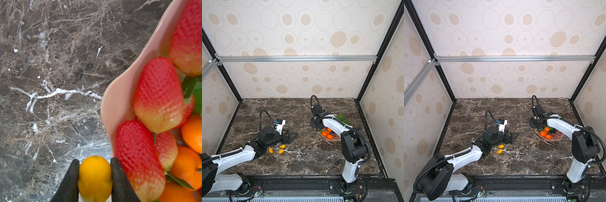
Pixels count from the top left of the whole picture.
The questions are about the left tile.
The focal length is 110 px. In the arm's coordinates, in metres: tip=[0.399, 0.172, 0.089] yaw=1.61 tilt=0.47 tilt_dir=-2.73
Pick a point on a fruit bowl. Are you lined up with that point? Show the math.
Fruit bowl: pixel (117, 98)
Where the gripper would land: (94, 164)
Error right in the picture: about 0.019 m
Error up in the picture: about 0.051 m
Picture right, in the arm's axes = (cos(yaw), sin(yaw)) = (cos(1.61), sin(1.61)) = (-0.039, 0.999)
Picture up, in the arm's axes = (-sin(yaw), cos(yaw)) = (-0.999, -0.039)
Move = error right * picture right + error up * picture up = 0.019 * (-0.039, 0.999) + 0.051 * (-0.999, -0.039) = (-0.052, 0.017) m
Goal = tip + move = (0.399, 0.172) + (-0.052, 0.017) = (0.347, 0.189) m
Length of the move = sqrt((-0.052)^2 + 0.017^2) = 0.055 m
Lined up (within 0.02 m)? 0.055 >= 0.02, so no
